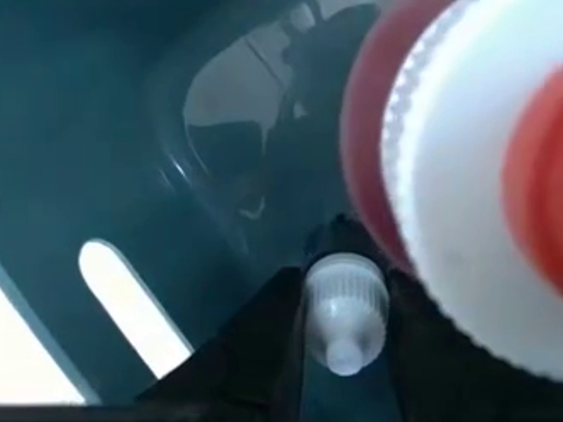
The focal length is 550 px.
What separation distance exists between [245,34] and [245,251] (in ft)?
0.17

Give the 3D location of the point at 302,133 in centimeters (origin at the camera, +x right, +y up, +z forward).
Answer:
(0.5, 1.8, 12.7)

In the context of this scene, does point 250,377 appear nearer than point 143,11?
Yes

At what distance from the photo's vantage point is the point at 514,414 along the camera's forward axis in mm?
57

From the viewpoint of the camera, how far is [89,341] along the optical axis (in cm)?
8.5

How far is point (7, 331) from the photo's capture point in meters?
0.15

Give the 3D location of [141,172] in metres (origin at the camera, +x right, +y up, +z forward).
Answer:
(-0.030, 0.008, 0.118)

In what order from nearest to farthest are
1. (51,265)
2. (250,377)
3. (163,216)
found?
(250,377) < (51,265) < (163,216)

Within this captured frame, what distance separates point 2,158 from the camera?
0.272 ft

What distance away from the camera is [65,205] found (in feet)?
0.30

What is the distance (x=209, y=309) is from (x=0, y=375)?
80 millimetres

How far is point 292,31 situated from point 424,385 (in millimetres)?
79

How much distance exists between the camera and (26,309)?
0.08 m

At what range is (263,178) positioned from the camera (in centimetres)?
13.1

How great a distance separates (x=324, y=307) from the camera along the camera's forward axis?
0.10 m

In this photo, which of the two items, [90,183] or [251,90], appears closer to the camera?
[90,183]

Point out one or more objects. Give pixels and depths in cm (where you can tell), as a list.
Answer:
- small white-capped bottle (345, 314): 9.3 cm
- white collar (462, 166)
- grey tray (48, 119): 9.2 cm
